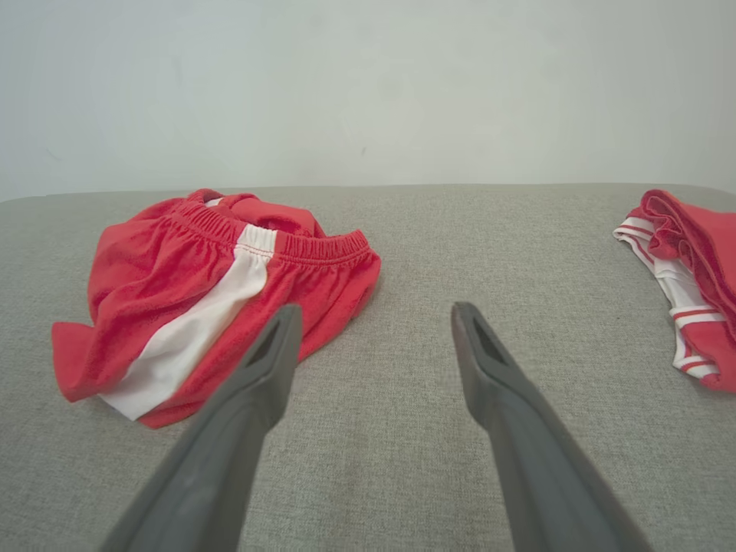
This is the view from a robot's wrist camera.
Query: Could you check which is nearer to the camera, point (333,264) or point (735,491)?
Result: point (735,491)
Query: Please report the distance between the lens and point (142,278). (in centimeters) Number only.
Result: 22.5
Query: Taking 10 centimeters as the threshold, is point (324,374) beyond it from the camera? Write 1 for yes and 0 for no.
Result: 1
Query: Give me the range from the camera to point (17,357). (in centimeters) Number only.
Result: 26.2
